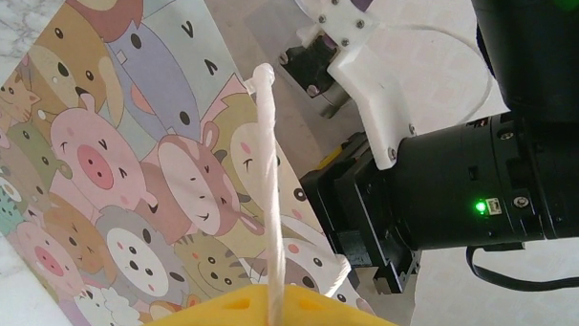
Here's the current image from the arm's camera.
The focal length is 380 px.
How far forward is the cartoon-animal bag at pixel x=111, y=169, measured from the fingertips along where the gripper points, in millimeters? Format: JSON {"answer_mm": 107}
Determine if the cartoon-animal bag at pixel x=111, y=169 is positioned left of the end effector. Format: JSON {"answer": true}
